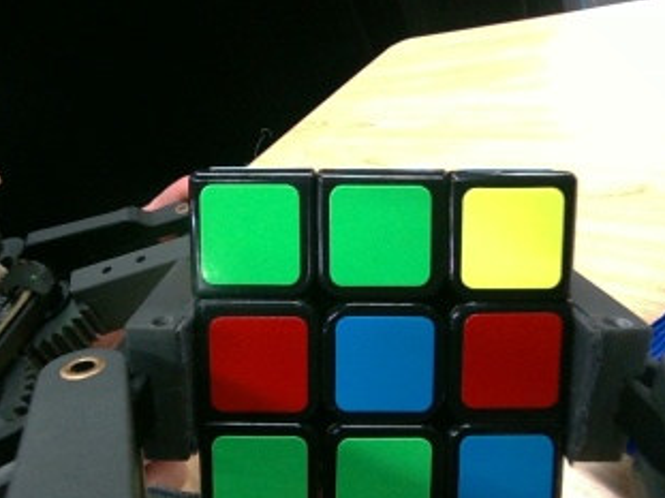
What's the z-distance of the surface at 636,287 from the camera? Roughly is fine. Answer in a sentence.
Answer:
It's 21 cm away.
Pick the farther one: the surface at 349,105 or the surface at 409,377. Answer in a sentence.
Answer:
The surface at 349,105 lies farther out.
How far is the surface at 251,204 from where the picture was taken? Roughly is fine. Tell me briefly.
Answer:
7 cm or so.
Which is the closer of the two, the surface at 377,110 or the surface at 24,368? Tell me briefly.
Answer:
Should be the surface at 24,368.
Depth estimate for the surface at 424,336, please. Roughly is fine. Answer in a sentence.
Answer:
The surface at 424,336 sits about 7 cm away.
Not the pixel distance, the real one: how far is the surface at 349,105 from the surface at 377,110? Roughly is fine. Tell me briefly.
Answer:
Close to 5 cm.
